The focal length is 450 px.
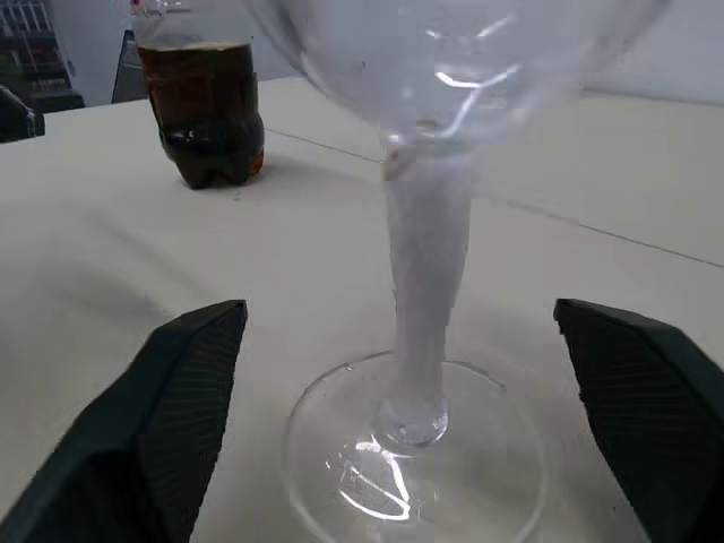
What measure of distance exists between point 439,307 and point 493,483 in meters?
0.050

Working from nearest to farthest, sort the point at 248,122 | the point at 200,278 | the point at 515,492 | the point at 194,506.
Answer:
the point at 194,506 → the point at 515,492 → the point at 200,278 → the point at 248,122

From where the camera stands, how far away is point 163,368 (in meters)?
0.065

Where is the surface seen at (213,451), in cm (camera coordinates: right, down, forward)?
(-2.5, 3.1, 7.8)

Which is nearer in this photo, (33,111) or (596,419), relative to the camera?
(596,419)

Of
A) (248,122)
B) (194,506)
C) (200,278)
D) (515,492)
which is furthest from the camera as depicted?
(248,122)

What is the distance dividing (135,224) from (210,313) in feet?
0.630

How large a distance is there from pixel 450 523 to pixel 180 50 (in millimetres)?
256

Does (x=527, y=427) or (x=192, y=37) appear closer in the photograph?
(x=527, y=427)

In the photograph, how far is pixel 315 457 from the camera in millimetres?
120

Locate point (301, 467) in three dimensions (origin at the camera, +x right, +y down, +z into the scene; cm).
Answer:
(-1.4, 5.1, 11.7)

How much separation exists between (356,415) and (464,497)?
1.44 inches

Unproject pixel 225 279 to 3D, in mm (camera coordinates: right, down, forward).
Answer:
(-57, 3, 199)

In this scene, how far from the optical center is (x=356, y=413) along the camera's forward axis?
0.132 meters

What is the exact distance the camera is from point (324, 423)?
0.129 meters

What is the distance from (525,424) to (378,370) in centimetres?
4.7

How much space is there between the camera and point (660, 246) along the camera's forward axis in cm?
21.6

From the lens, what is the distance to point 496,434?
0.123m

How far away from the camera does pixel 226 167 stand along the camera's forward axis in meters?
0.279

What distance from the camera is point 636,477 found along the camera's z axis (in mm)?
73

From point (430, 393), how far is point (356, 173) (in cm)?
21.8

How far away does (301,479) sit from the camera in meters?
0.114

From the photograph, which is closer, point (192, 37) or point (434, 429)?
point (434, 429)
